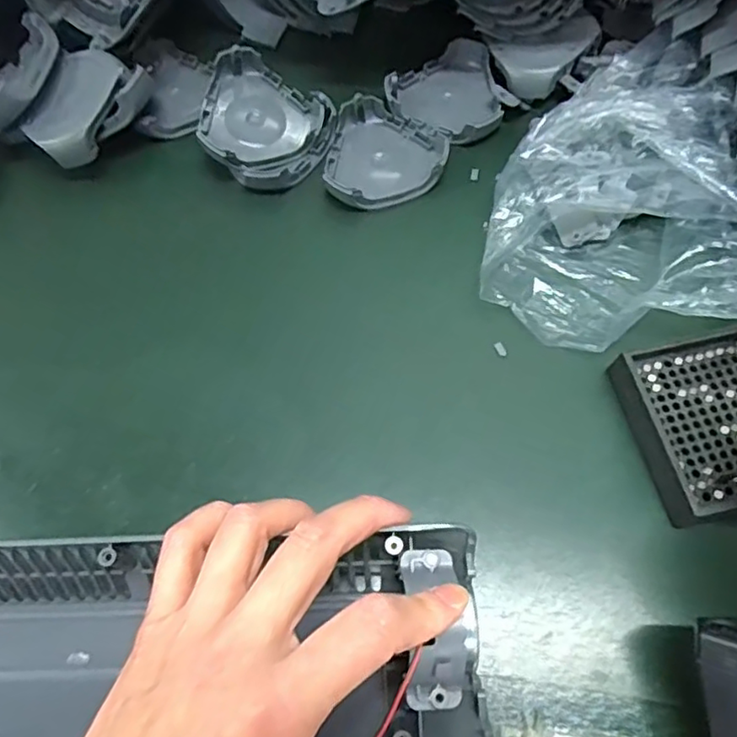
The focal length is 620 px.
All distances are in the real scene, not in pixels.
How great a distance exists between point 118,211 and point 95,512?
20.1cm

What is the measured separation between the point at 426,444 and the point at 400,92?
0.248 m

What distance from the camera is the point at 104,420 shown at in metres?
0.348

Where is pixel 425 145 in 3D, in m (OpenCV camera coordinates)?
(0.038, -0.148, 0.410)

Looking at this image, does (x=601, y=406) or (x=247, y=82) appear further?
(x=247, y=82)

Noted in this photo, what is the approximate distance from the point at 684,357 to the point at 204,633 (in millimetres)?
274

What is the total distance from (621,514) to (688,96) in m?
0.257

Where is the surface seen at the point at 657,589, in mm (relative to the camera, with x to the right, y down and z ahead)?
(138, 105, 294)

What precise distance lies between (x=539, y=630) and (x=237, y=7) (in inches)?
17.73

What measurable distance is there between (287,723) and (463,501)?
152 mm

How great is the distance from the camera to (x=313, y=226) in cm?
39.5

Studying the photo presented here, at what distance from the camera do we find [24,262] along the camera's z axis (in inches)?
15.44

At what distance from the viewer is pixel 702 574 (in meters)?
0.295

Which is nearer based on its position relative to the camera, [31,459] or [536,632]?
[536,632]

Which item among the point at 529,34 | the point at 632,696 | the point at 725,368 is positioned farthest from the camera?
the point at 529,34

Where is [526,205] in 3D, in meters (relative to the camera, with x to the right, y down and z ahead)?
(0.092, -0.094, 0.357)

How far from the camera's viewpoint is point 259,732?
186 millimetres

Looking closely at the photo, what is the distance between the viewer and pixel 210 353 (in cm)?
36.4

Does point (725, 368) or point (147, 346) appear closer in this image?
point (725, 368)

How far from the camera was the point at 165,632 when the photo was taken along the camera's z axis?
0.728ft

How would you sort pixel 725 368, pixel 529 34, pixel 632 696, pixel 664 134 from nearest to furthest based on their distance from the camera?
pixel 632 696, pixel 725 368, pixel 664 134, pixel 529 34

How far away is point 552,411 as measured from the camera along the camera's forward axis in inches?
13.11

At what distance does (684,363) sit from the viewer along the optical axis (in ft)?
1.086
